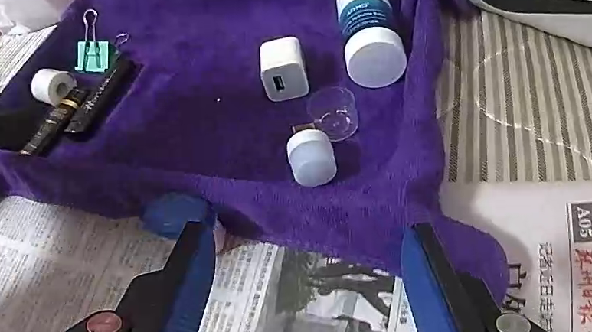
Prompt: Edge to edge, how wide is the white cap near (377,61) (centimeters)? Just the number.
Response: 3.5

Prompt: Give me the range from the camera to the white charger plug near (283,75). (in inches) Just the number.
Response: 11.2

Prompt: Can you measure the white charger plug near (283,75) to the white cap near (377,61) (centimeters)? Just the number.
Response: 5.7

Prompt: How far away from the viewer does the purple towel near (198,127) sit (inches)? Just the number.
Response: 11.7

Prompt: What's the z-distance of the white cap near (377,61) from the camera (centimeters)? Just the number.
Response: 27.1

